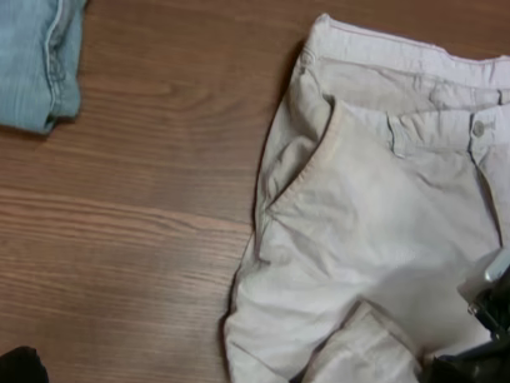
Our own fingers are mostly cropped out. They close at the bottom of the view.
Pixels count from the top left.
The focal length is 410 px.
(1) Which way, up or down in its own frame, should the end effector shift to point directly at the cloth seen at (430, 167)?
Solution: Move down.
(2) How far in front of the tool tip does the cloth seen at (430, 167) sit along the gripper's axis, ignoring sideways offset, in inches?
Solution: The cloth seen at (430, 167): 12.5 in.
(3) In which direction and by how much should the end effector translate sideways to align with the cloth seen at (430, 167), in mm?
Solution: It comes to 193 mm to the right.
